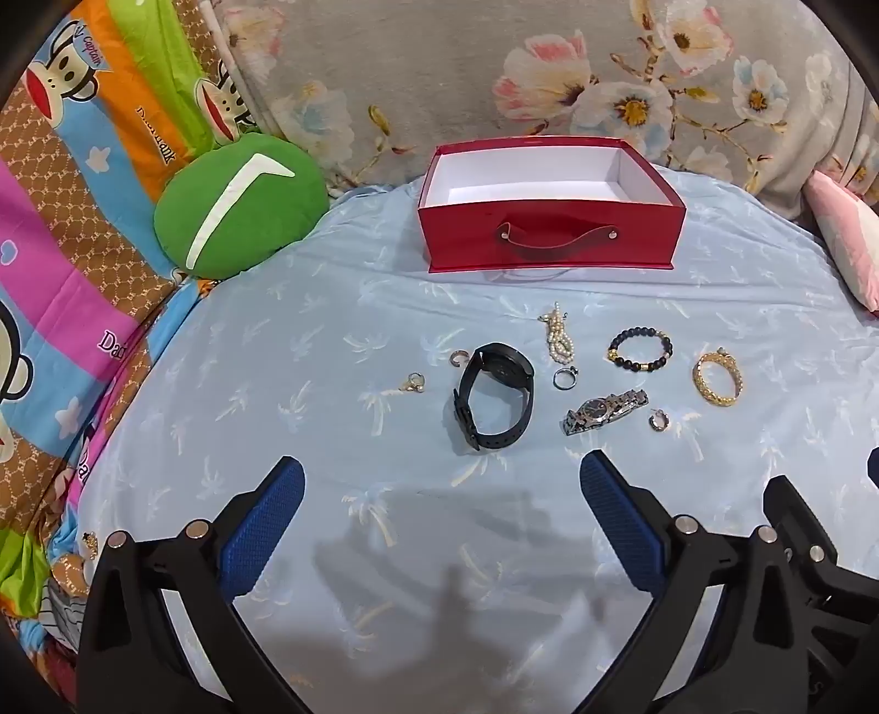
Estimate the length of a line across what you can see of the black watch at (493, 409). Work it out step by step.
True size ≈ 8.3 cm
Edges: (493, 342), (493, 448)
Apparent size = 448 − 342 = 106 px
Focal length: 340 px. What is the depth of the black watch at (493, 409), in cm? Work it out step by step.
Distance from the camera = focal length × true size ÷ apparent size = 340 × 8.3 ÷ 106 = 26.6 cm
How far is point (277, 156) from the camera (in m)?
0.544
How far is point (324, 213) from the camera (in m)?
0.644
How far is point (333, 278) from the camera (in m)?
0.453
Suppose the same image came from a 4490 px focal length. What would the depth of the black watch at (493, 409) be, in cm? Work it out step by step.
Distance from the camera = focal length × true size ÷ apparent size = 4490 × 8.3 ÷ 106 = 351.6 cm
